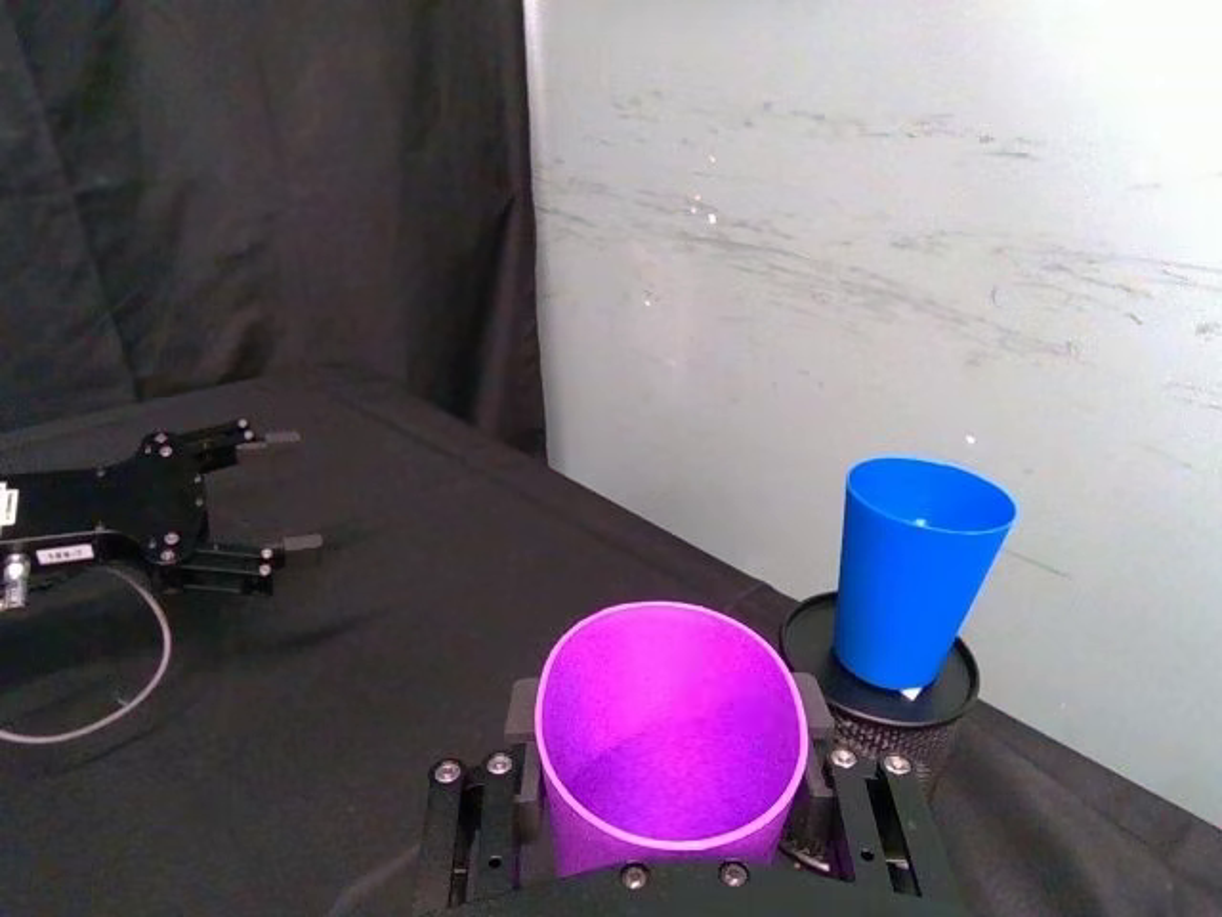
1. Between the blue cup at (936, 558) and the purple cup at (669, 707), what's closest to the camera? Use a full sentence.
Weighing the blue cup at (936, 558) against the purple cup at (669, 707) for camera distance, the nearer is the purple cup.
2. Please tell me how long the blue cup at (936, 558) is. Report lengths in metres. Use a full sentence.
The physical length of the blue cup at (936, 558) comes to roughly 0.095 m.
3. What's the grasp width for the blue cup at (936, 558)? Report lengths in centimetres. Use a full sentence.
The blue cup at (936, 558) is approximately 5.3 cm in width.
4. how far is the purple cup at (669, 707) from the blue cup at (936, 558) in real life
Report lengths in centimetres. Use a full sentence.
Measured in 3D, the distance from the blue cup at (936, 558) to the purple cup at (669, 707) is 14.6 cm.
